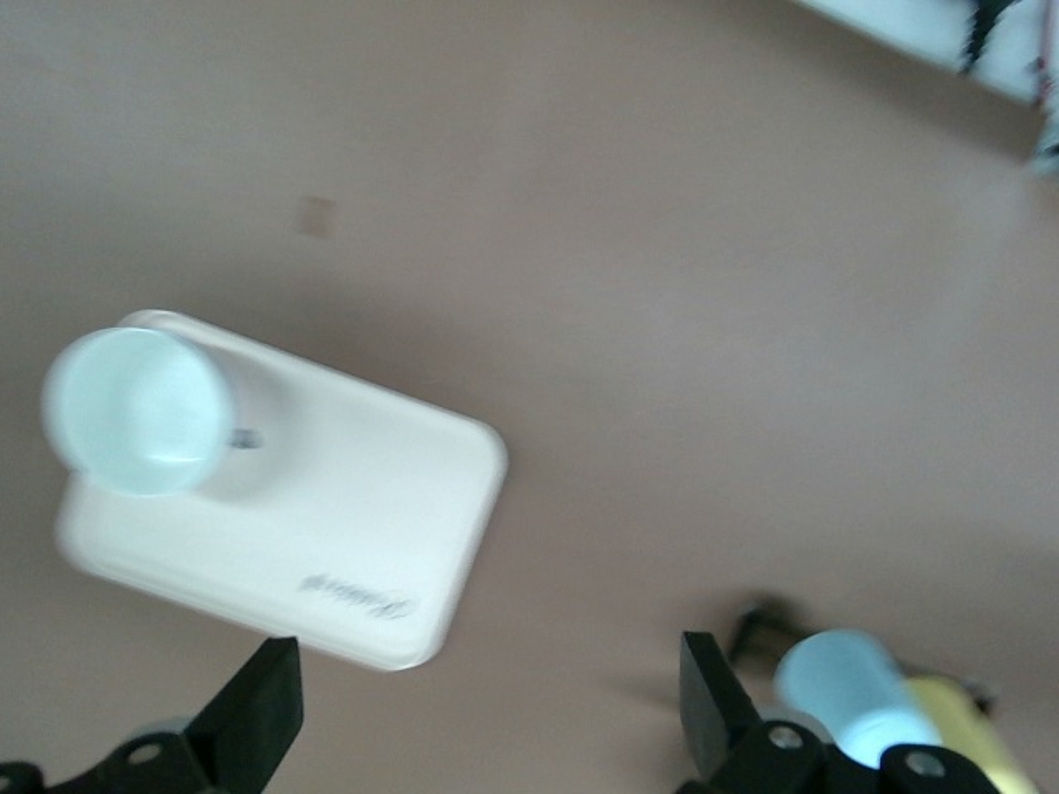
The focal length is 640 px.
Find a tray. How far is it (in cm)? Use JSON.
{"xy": [331, 528], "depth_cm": 51.6}
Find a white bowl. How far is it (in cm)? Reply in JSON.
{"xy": [141, 412], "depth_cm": 48.0}
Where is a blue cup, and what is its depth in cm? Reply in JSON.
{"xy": [843, 688], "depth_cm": 42.6}
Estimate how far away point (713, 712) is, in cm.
12.0
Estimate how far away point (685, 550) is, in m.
0.528
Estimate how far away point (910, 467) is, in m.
0.521
